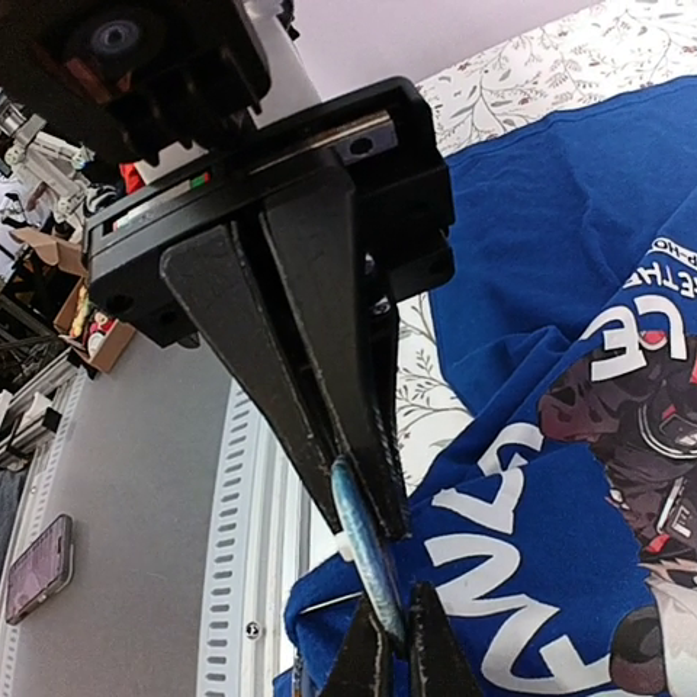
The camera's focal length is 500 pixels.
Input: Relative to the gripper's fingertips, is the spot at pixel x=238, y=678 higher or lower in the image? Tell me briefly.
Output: The spot at pixel x=238, y=678 is lower in the image.
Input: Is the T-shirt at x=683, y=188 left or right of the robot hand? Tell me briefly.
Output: Easy: right.
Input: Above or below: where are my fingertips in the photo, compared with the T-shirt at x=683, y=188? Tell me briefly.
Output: The fingertips appear below the T-shirt at x=683, y=188 in the photo.
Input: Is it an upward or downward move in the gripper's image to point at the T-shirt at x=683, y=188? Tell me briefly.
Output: Up, in its own frame.
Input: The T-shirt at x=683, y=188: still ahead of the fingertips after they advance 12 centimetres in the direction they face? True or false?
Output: true
